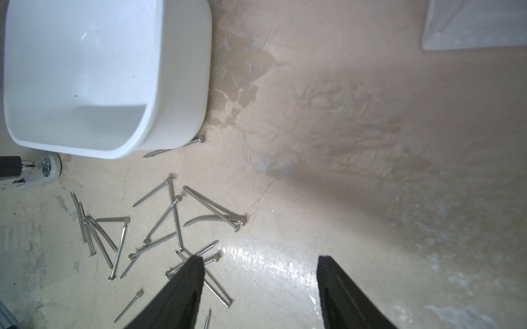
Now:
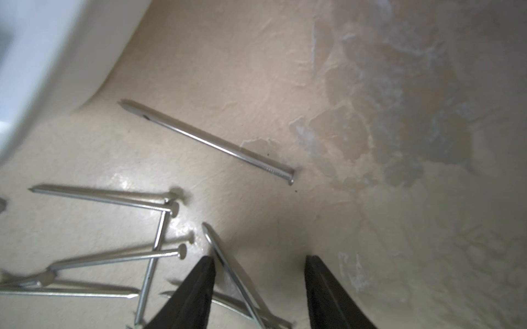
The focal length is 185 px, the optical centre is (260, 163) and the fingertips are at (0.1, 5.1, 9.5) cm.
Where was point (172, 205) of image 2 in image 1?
[170, 181]
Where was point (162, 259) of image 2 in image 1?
[176, 204]
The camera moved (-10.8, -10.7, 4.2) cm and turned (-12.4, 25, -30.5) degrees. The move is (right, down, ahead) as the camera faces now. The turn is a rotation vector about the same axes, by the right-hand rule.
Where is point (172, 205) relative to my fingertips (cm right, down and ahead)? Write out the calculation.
In image 1: (170, 181)
Lens distortion: small
Corrected for the turn = (170, 181) rotated by (12.4, -25, 30.5) degrees = (48, 42)
Parallax in y = 42 - 205 = -163 px
Pixels from centre = 42 - 163 = -121 px
Depth = (focal length × move down - pixels from centre × move ahead) / parallax = (185 × (-10.7) - (-121) × 4.2) / (-163) = (-1979.5 - (-508.2)) / (-163) = -1471.3 / (-163) = 9.0 cm
Right of the camera = (x - centre x) × depth / focal length = (172 - 260) × 9.0 / 185 = -4.3 cm
Down from the camera = (y - centre y) × depth / focal length = (205 - 163) × 9.0 / 185 = 2.0 cm
Offset = (right, down, depth) - fingertips = (-4.3, 2.0, 9.0) - (0.1, 5.1, 9.5) = (-4.4, -3.1, -0.5) cm
Between the fingers? no
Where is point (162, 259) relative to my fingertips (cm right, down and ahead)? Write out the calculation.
In image 1: (176, 204)
Lens distortion: small
Corrected for the turn = (176, 204) rotated by (12.4, -25, 30.5) degrees = (45, 77)
Parallax in y = 77 - 259 = -182 px
Pixels from centre = 77 - 163 = -86 px
Depth = (focal length × move down - pixels from centre × move ahead) / parallax = (185 × (-10.7) - (-86) × 4.2) / (-182) = (-1979.5 - (-361.2)) / (-182) = -1618.3 / (-182) = 8.9 cm
Right of the camera ≈ -4.7 cm
Down from the camera ≈ 4.4 cm
Offset = (right, down, depth) - fingertips = (-4.7, 4.4, 8.9) - (0.1, 5.1, 9.5) = (-4.8, -0.7, -0.6) cm
Between the fingers? maybe
